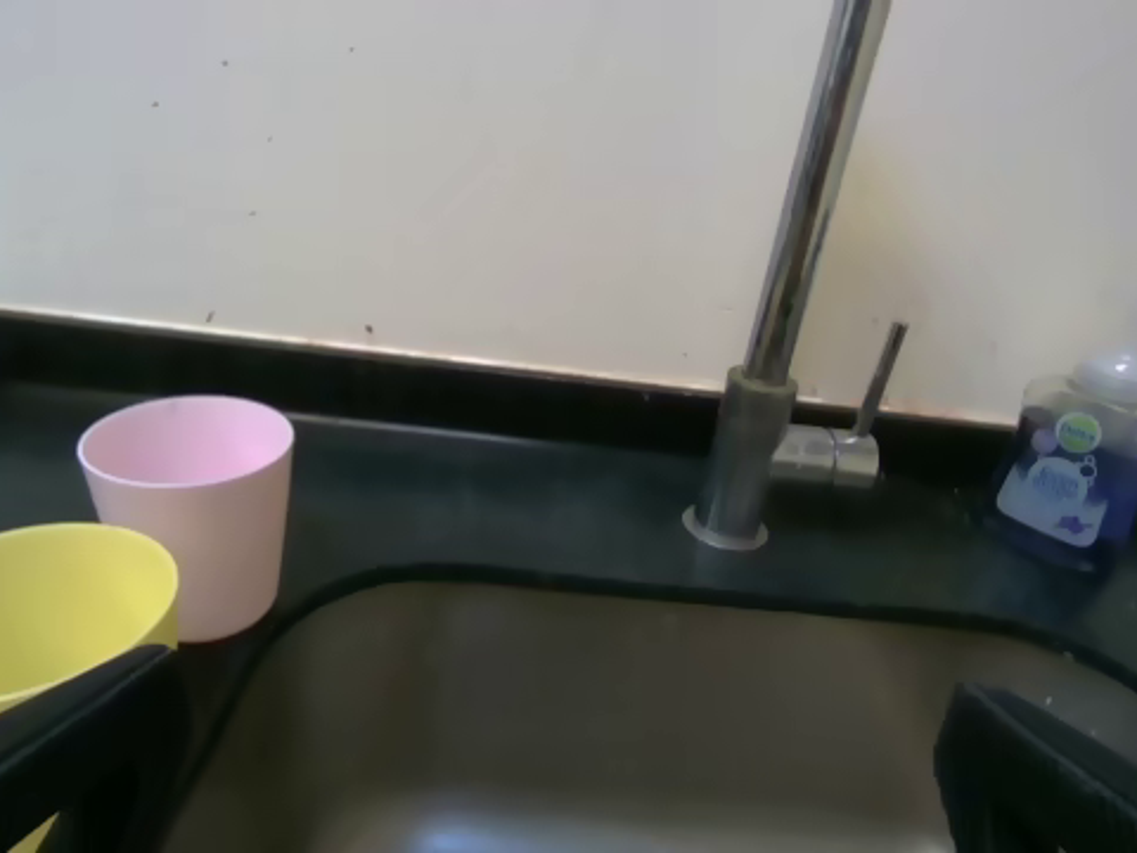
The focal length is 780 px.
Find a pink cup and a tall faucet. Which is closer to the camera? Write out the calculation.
Pink cup: at (190, 515), depth ≈ 26.6 cm
Tall faucet: at (792, 285), depth ≈ 34.3 cm
Compare the depths: 26.6 < 34.3
Answer: pink cup
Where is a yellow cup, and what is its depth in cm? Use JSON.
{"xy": [10, 657], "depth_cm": 23.5}
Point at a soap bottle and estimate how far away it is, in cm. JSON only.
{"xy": [1086, 458], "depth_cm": 38.7}
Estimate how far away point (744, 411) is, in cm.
36.3
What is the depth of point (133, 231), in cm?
42.7
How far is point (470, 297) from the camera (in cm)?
44.5
